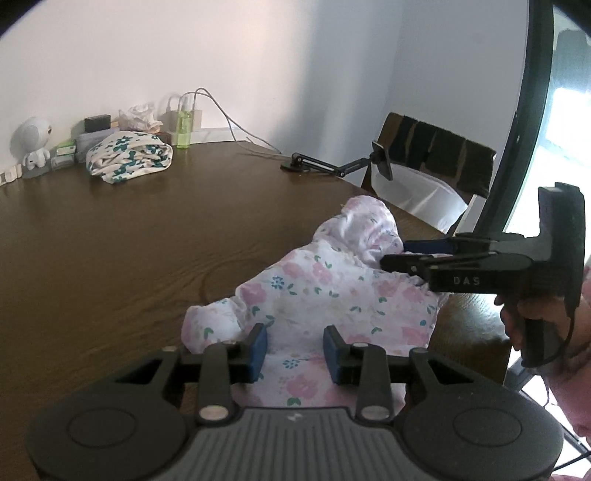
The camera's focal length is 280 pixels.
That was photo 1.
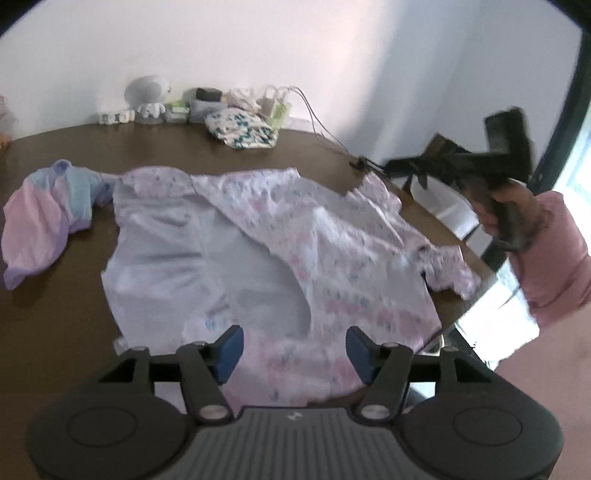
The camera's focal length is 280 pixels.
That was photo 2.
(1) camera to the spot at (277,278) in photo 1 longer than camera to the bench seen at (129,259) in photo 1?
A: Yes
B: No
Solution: B: No
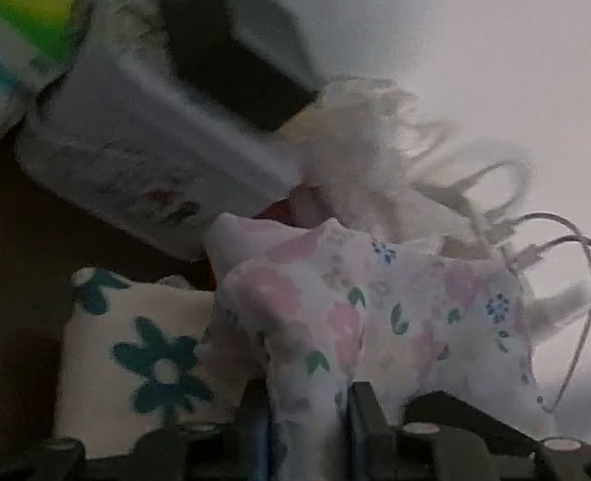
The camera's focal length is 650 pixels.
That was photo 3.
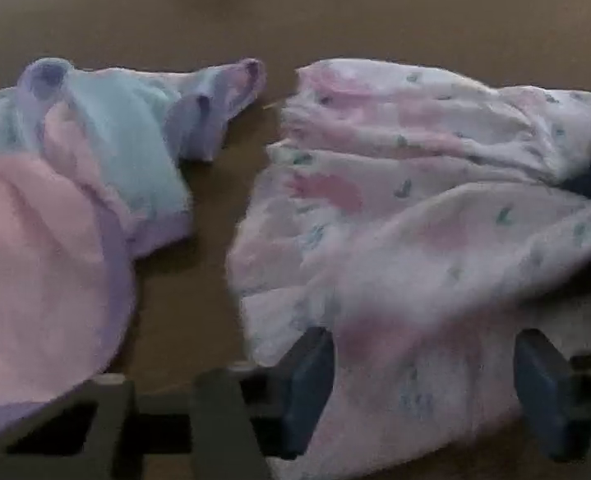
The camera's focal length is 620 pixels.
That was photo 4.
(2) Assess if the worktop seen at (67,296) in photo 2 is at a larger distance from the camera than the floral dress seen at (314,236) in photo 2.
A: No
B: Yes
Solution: A: No
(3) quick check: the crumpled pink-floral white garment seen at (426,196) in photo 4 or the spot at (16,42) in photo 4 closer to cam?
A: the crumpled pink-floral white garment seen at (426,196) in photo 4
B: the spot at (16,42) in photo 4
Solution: A: the crumpled pink-floral white garment seen at (426,196) in photo 4
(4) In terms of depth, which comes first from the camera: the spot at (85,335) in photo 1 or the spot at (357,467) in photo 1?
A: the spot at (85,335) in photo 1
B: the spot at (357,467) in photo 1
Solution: B: the spot at (357,467) in photo 1
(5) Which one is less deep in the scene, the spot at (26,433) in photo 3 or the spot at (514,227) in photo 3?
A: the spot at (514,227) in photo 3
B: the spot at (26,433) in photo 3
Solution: B: the spot at (26,433) in photo 3
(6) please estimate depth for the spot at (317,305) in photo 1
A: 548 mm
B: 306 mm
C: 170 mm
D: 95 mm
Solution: C: 170 mm
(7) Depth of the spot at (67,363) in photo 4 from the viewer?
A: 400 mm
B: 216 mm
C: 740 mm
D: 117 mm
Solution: B: 216 mm
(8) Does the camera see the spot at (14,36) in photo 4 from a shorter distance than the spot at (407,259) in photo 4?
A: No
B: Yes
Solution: A: No
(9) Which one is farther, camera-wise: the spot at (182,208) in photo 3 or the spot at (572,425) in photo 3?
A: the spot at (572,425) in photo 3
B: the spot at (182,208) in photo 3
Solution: A: the spot at (572,425) in photo 3
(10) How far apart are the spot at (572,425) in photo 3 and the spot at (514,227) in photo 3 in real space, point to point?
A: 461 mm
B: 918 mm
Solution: A: 461 mm
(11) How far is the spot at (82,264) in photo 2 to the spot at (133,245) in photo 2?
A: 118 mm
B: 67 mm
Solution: B: 67 mm
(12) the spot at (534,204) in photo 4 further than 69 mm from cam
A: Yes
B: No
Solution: A: Yes
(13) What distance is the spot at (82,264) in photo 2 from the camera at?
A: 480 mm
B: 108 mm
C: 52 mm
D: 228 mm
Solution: D: 228 mm
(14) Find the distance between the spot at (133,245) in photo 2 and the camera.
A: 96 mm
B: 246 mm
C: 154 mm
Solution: B: 246 mm
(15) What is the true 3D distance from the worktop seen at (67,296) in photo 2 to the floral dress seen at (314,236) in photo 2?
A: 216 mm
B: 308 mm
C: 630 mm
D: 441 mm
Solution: B: 308 mm
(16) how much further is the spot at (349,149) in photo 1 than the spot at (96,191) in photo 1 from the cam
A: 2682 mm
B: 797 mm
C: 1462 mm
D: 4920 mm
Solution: B: 797 mm
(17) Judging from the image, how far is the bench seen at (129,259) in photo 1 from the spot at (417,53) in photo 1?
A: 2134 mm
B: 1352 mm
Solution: B: 1352 mm
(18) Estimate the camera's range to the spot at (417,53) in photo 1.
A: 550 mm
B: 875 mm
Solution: B: 875 mm
